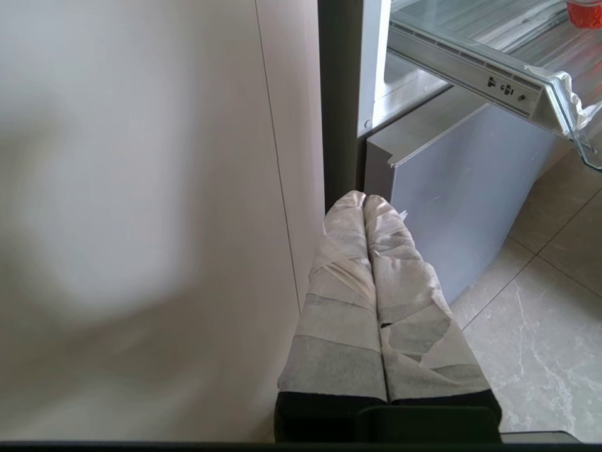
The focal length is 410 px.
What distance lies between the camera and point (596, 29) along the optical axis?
522mm

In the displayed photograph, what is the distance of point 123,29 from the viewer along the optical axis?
27.7cm

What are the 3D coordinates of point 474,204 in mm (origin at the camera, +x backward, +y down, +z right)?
(-747, -40, 325)

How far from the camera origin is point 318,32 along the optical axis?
42.4 cm

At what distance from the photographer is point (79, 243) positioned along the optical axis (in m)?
0.351

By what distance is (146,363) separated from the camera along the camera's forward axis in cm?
50.8

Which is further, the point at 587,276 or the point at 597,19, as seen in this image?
the point at 587,276

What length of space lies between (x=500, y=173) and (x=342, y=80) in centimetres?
44.2

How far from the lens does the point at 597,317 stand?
3.729 ft

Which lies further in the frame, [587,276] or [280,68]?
[587,276]

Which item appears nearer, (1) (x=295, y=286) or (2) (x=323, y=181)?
(2) (x=323, y=181)

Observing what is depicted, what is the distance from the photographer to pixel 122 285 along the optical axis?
41.0 centimetres

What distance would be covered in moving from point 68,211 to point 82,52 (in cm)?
12.3

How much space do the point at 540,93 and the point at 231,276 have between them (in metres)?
0.391

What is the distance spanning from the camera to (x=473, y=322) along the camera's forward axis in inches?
45.78

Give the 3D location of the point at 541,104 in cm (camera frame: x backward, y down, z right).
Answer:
(-36.9, -11.4, 22.5)

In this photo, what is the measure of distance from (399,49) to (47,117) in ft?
1.189

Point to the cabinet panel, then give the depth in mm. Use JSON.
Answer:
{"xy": [113, 220], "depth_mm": 359}
